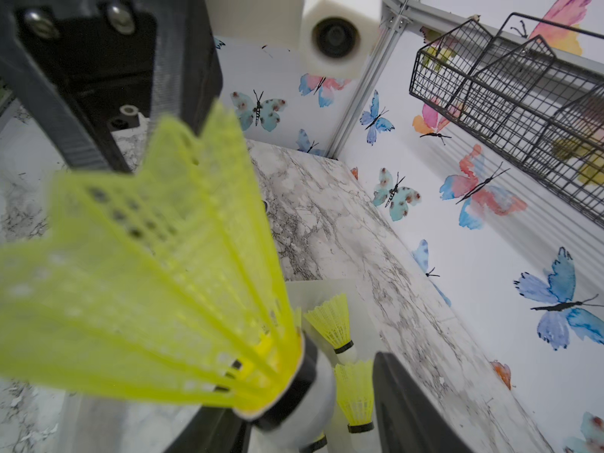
how far forward must the claw go to be level with the shuttlecock at column 328, row 317 Answer: 16.7 cm
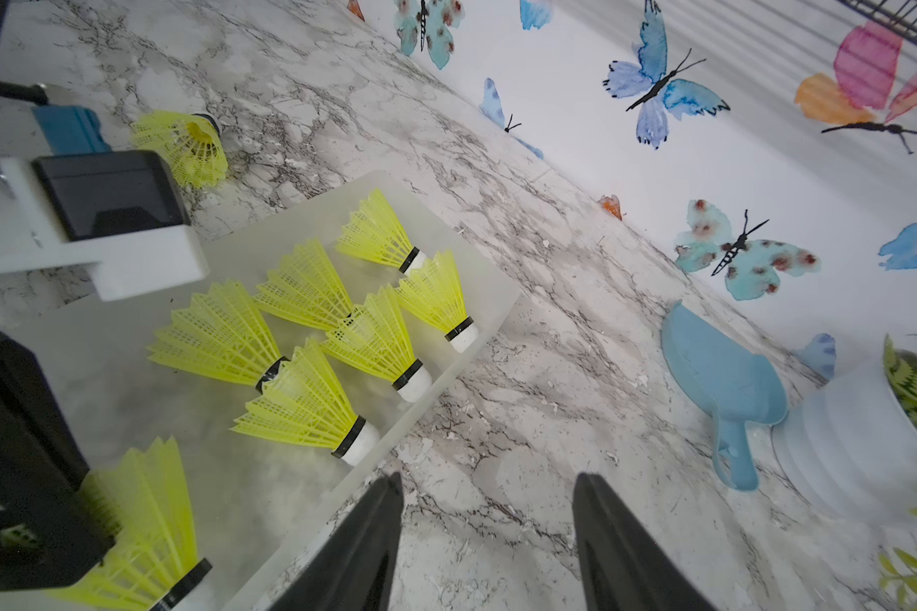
how far forward must the claw go to be level with the neon yellow shuttlecock at column 179, row 136 Answer: 25.5 cm
